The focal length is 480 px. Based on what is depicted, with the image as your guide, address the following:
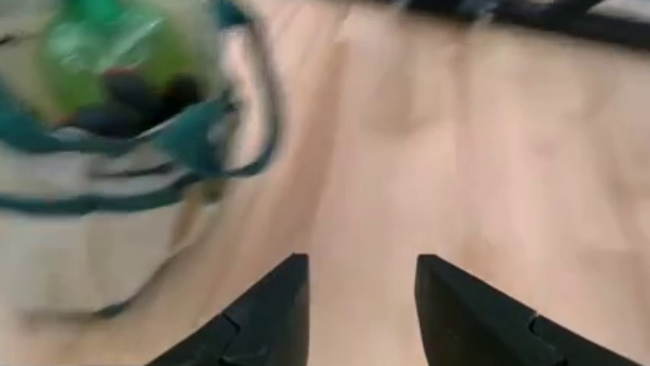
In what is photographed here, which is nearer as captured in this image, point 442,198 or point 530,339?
point 530,339

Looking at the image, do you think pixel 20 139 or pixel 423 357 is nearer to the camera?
pixel 20 139

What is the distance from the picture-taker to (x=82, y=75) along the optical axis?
26.6 cm

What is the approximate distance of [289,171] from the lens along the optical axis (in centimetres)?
39.2

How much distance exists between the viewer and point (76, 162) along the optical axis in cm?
20.3

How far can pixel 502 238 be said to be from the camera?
0.365 m

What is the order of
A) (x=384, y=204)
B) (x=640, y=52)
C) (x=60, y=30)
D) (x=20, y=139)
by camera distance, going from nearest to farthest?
(x=20, y=139) < (x=60, y=30) < (x=384, y=204) < (x=640, y=52)

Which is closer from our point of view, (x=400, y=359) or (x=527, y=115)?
(x=400, y=359)

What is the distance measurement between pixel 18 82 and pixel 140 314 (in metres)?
0.160

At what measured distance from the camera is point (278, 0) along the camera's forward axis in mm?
606

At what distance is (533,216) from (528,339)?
1.148ft

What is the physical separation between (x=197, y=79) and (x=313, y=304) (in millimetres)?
154

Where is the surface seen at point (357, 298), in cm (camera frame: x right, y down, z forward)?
(2.1, 7.6, 31.4)

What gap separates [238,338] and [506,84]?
0.522 metres

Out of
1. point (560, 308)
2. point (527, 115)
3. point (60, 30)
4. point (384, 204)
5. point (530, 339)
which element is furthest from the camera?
point (527, 115)

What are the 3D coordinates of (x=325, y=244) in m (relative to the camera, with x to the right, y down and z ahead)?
(0.000, 0.044, 0.343)

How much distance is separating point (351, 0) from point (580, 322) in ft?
1.548

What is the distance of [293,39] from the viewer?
542mm

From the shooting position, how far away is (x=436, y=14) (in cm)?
62.6

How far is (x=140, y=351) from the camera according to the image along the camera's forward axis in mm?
272

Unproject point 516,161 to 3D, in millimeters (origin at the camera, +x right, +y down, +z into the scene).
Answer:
(173, -19, 434)

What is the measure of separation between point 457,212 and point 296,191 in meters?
0.128

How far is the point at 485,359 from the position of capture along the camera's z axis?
70 millimetres
